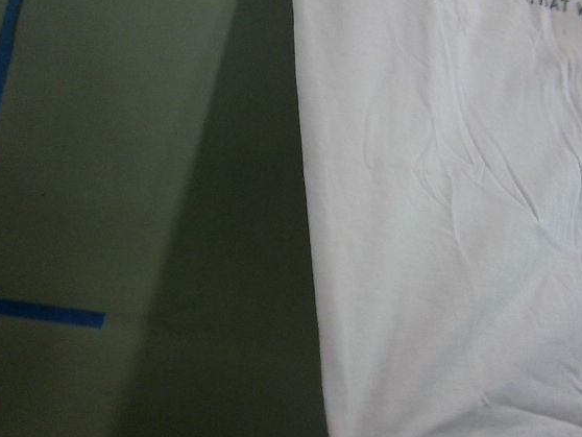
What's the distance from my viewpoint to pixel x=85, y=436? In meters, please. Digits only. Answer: 0.300
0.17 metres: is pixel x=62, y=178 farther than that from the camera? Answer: Yes
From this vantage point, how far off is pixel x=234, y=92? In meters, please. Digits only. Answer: 0.328
